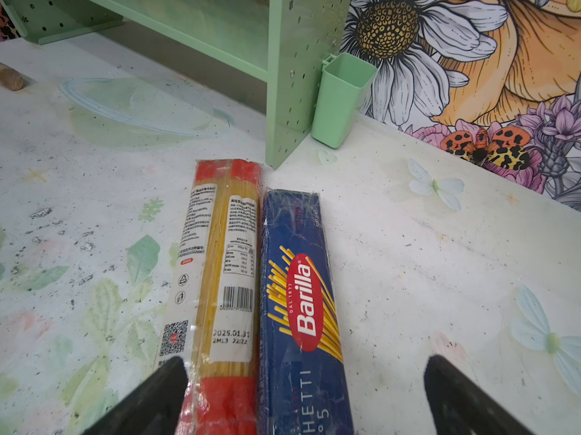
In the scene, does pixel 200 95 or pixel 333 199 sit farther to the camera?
pixel 200 95

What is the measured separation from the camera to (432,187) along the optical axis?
0.397 metres

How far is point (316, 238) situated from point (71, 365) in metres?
0.231

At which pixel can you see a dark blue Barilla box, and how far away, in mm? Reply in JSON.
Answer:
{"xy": [300, 301], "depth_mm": 212}

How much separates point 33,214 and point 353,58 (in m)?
0.451

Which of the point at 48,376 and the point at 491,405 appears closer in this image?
the point at 491,405

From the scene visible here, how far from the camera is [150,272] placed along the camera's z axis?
25.8cm

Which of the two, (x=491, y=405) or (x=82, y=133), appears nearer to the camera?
(x=491, y=405)

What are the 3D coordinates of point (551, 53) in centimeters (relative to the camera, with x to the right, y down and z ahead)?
(37.9, -22.3, 34.2)

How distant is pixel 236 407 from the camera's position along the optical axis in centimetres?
17.6

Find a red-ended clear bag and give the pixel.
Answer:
[220,264]

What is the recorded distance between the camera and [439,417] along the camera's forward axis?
7.7cm

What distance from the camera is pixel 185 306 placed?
0.694 ft

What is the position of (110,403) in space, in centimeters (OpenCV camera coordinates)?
(-13.9, 13.6, 19.2)

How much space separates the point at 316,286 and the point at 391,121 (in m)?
0.430

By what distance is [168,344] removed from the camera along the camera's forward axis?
198mm

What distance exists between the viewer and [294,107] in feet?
1.101

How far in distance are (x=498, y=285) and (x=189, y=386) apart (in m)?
0.366

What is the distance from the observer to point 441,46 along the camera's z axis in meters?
0.401
